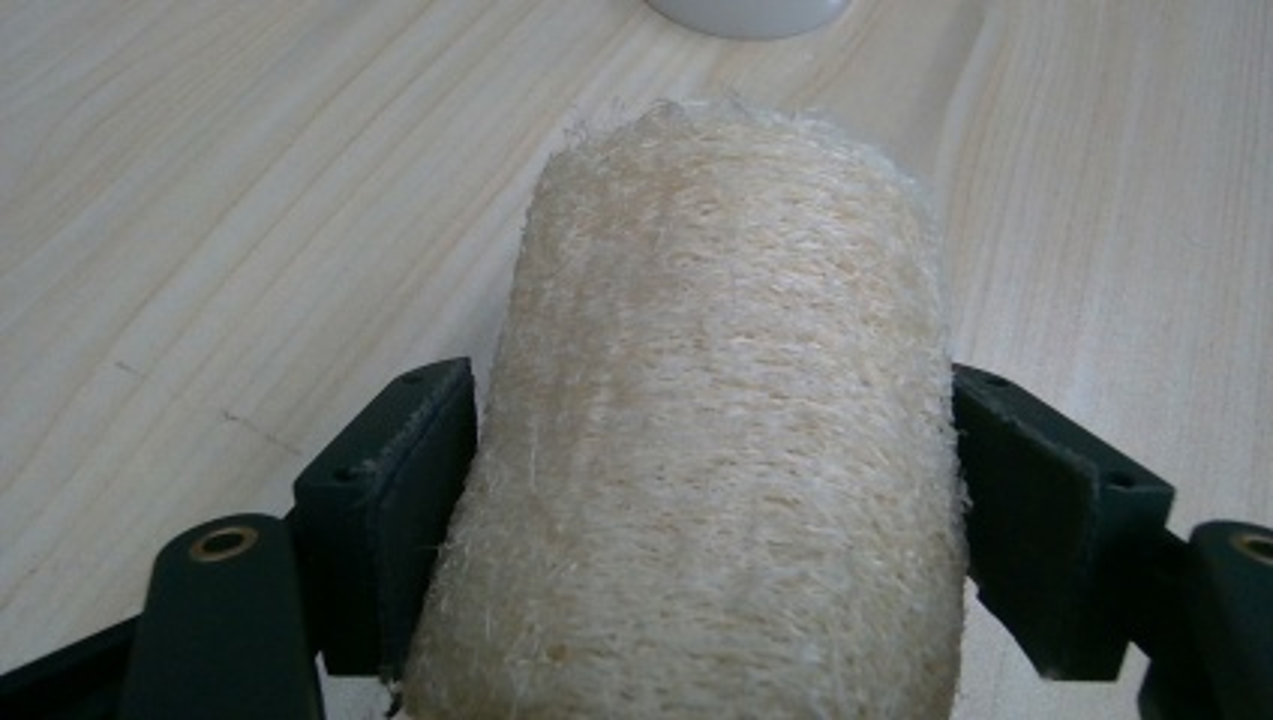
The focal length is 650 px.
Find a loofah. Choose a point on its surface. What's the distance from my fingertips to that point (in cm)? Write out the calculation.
Where the fingertips would meet: at (692, 403), depth ≈ 11.4 cm
Loofah: at (722, 436), depth ≈ 6.2 cm
Forward = object depth - fingertip depth = 6.2 - 11.4 = -5.2 cm
Right of the fingertips ≈ -0.1 cm
Down from the fingertips ≈ 0.0 cm
Straight-line distance = √(forward² + right² + down²) = √((-5.2)² + (-0.1)² + 0.0²) = 5.2 cm
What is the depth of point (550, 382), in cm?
7.1
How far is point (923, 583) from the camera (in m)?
0.064
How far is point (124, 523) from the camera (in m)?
0.117
